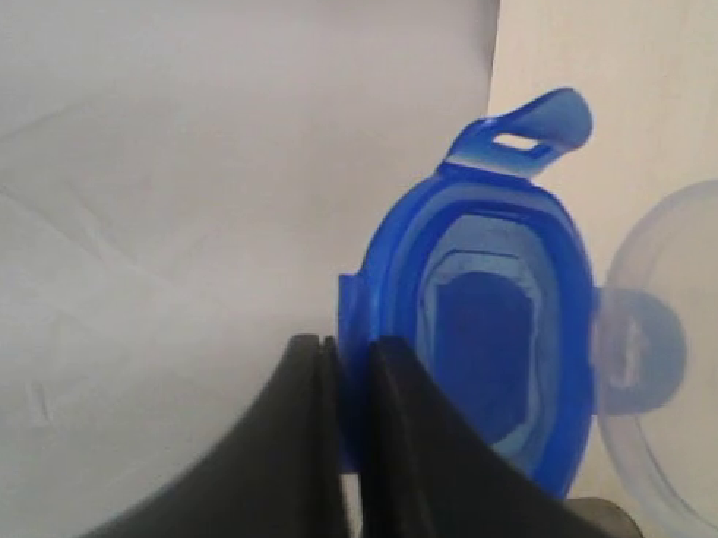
[request] Can you tell how much farther the camera is from pixel (98, 465) than from the blue lid at pixel (480, 338)?
[reply] 218 millimeters.
[request] Looking at this photo, what's the depth of pixel (220, 391)?
[reply] 404 millimeters.
[request] How far into the scene is pixel (51, 529), counting from the camera?
[reply] 370 millimeters.
[request] Q: distance between pixel (674, 72) and the blue lid at pixel (480, 338)?
[reply] 246 millimeters.
[request] Tell me how far into the scene pixel (18, 424) sits, measured from the camera.
[reply] 357 millimeters.
